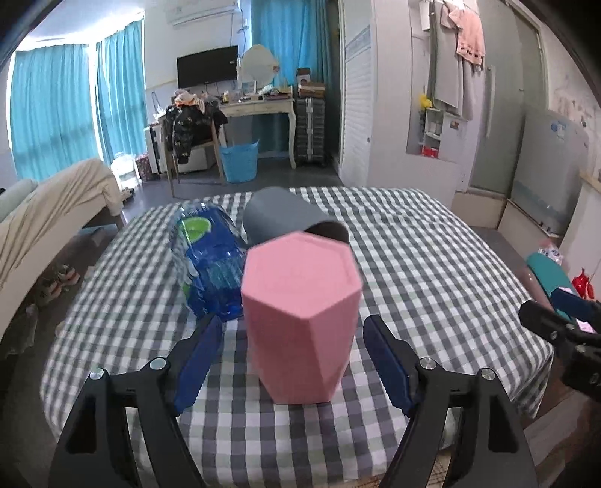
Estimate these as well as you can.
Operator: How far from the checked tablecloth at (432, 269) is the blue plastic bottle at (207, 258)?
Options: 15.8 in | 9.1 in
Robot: 9.1 in
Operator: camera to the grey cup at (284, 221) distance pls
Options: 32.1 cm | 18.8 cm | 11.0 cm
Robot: 18.8 cm
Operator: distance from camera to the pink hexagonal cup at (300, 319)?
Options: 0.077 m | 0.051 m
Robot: 0.077 m
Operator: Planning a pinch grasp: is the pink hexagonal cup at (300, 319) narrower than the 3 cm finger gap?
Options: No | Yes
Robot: No
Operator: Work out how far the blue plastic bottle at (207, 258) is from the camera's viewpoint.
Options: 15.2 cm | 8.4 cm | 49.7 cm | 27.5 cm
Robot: 15.2 cm
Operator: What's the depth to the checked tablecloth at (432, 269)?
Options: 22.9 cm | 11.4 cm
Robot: 22.9 cm
